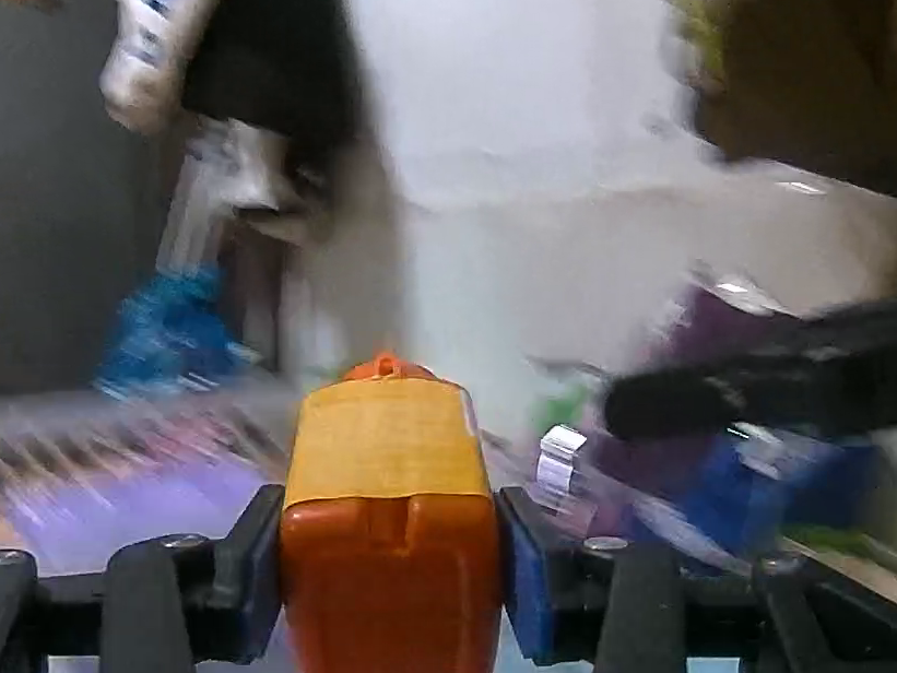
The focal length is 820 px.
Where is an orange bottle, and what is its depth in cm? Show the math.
Location: (386, 551)
Edge pixels: (279, 536), (501, 524)
Size in the image = sqrt((501 - 279)^2 + (536 - 524)^2) = 222 px
Real size ≈ 3.4 cm
Depth = focal length * real size / size in the image = 820 * 3.4 / 222 = 12.6 cm
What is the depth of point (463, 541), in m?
0.119
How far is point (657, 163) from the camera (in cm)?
95.2
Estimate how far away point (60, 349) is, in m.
2.557
